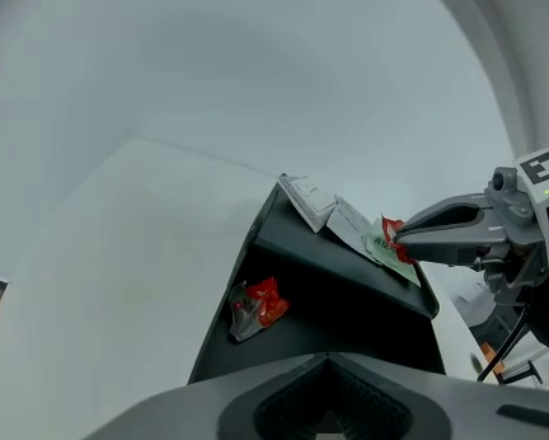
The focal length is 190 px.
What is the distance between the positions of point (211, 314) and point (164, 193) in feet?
0.63

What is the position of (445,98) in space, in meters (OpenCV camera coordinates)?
(0.408, -0.350, 0.351)

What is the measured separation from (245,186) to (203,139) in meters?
0.14

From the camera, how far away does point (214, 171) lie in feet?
1.24

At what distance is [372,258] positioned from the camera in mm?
208

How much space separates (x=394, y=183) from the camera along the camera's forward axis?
0.51m

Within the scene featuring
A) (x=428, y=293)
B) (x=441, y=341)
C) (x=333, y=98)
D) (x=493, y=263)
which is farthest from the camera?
(x=333, y=98)

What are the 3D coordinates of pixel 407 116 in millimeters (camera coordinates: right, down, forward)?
(306, -276, 389)

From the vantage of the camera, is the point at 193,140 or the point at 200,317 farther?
the point at 193,140

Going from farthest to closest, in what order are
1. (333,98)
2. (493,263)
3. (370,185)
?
1. (370,185)
2. (333,98)
3. (493,263)

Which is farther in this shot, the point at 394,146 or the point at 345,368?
the point at 394,146

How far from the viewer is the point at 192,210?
0.27 meters

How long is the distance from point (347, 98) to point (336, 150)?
12.0 centimetres

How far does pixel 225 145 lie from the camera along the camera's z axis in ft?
1.37

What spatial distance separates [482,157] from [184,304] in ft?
3.01

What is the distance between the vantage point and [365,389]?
0.169 ft

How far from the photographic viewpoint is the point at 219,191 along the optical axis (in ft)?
1.09

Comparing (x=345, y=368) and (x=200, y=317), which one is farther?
(x=200, y=317)

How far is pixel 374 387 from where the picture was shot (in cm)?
4.8

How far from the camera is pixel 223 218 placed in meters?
0.28

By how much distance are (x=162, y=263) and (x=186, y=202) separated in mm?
111

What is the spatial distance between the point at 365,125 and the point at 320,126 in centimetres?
10.7

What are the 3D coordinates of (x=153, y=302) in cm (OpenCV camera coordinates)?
(-11.3, 6.7, 15.8)
